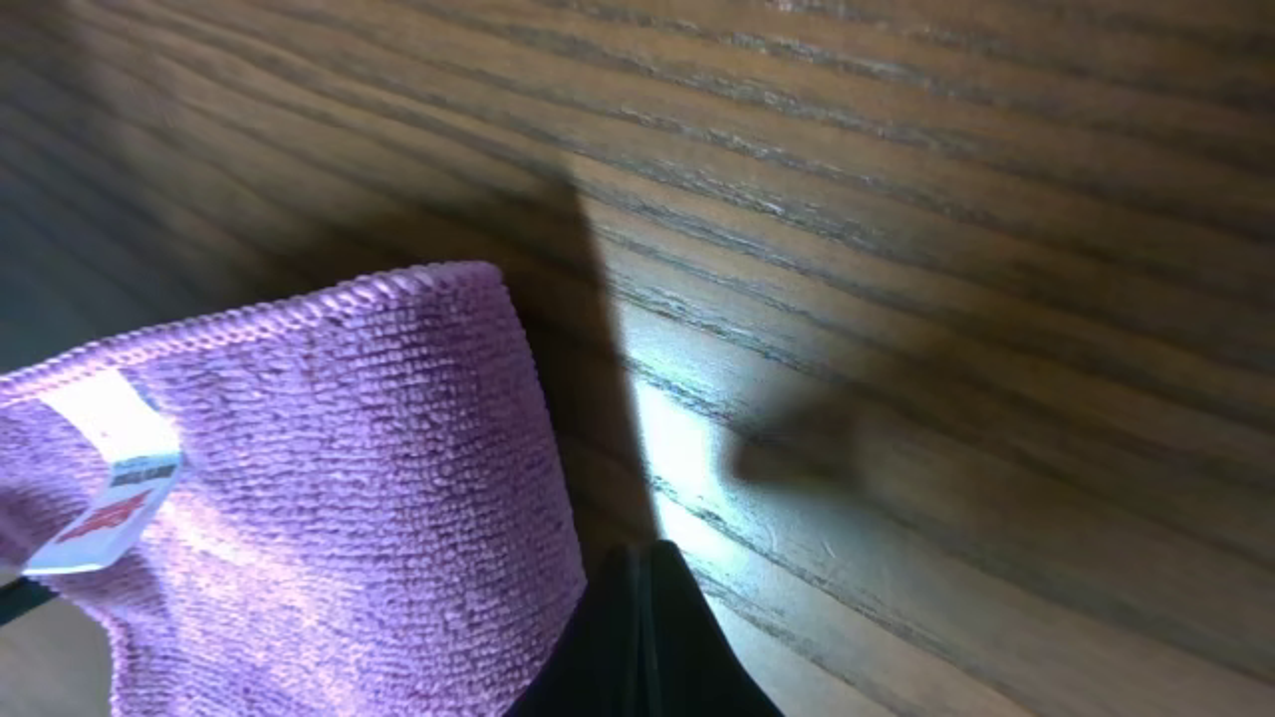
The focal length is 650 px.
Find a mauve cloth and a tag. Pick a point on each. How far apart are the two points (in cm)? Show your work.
Mauve cloth: at (347, 580), depth: about 10.9 cm
Tag: at (130, 435), depth: about 11.4 cm
Offset across the image: about 4.8 cm
Depth offset = 11.4 - 10.9 = 0.5 cm
Total distance = sqrt(offset across the image^2 + depth offset^2) = sqrt(4.8^2 + 0.5^2) = 4.8 cm
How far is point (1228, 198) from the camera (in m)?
0.071
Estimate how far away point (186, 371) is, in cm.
10.4
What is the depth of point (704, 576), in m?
0.116
